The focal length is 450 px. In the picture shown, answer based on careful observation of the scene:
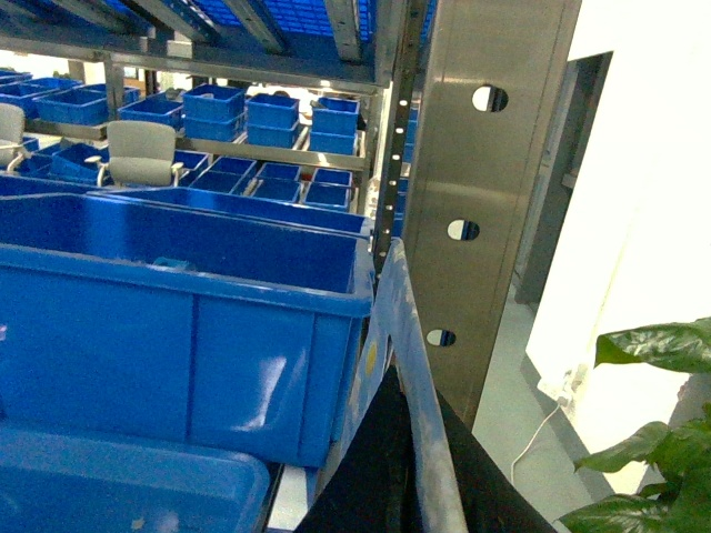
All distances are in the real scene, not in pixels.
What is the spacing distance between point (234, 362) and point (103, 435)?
0.457ft

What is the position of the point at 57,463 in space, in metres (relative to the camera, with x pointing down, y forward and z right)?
(0.161, 0.379, -0.264)

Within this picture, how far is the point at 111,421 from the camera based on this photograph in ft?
1.28

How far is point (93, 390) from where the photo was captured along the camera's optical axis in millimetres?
383

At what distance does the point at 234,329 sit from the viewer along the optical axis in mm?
365

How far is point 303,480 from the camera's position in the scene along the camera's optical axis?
0.41 meters

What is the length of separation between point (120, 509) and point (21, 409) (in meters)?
0.13

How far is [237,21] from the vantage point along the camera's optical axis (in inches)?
32.34

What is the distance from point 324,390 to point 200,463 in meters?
0.12

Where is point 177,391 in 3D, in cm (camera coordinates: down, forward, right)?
(10.0, 38.2, -16.2)

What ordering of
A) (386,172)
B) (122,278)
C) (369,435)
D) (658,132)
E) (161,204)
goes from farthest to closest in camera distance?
(658,132)
(386,172)
(161,204)
(122,278)
(369,435)

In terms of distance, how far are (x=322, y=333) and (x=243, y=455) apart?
13.5 centimetres

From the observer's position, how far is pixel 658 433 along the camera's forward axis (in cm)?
96.6

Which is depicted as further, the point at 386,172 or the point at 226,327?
the point at 386,172

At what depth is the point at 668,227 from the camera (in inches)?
49.78

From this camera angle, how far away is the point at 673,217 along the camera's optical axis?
124.8 cm

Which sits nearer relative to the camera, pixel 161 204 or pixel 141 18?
pixel 161 204
